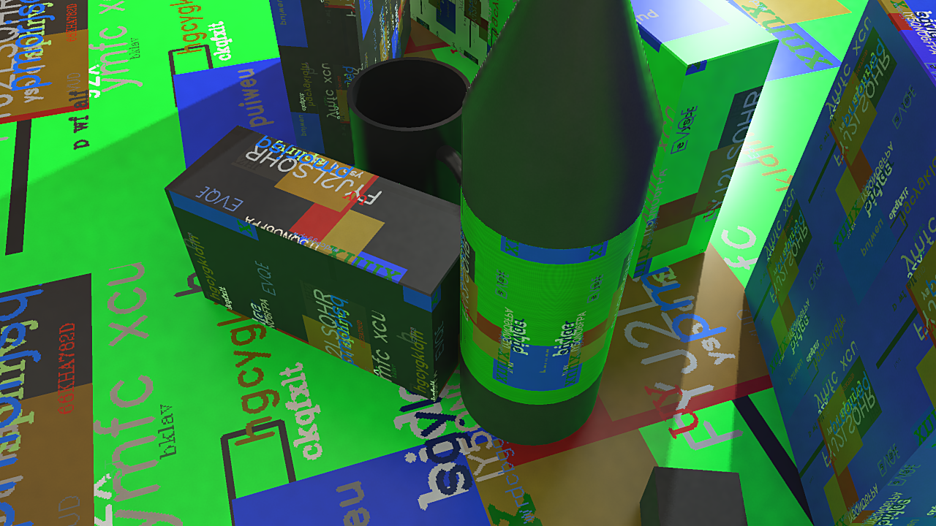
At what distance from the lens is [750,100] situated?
40.9cm

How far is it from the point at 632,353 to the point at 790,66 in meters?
0.34

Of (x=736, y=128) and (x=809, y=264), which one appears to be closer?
(x=809, y=264)

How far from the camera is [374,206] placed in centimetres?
39.4

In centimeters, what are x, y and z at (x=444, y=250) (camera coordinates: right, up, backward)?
(-1.1, 0.6, -37.4)

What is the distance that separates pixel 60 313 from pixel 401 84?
24.6 cm

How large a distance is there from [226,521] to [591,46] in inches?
11.05

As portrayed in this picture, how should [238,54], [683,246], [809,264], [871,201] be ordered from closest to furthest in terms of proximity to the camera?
[871,201] < [809,264] < [683,246] < [238,54]

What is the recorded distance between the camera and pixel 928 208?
288mm

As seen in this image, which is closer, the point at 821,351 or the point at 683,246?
the point at 821,351

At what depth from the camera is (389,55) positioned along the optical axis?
22.97 inches

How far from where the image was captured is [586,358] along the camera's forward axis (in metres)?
0.36

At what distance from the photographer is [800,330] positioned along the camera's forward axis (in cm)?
39.6

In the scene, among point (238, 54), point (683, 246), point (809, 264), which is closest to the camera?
point (809, 264)

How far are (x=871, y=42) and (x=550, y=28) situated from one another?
0.552 feet

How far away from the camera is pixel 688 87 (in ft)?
1.24

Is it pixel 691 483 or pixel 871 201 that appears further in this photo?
pixel 691 483

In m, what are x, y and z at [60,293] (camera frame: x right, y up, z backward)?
(-0.248, -0.018, -0.471)

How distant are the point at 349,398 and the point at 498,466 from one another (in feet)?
0.29

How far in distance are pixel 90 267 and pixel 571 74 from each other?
0.36 metres

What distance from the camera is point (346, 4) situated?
460 millimetres

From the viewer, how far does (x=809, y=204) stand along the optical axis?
38.8 cm

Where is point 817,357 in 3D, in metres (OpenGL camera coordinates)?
(0.170, -0.046, -0.376)
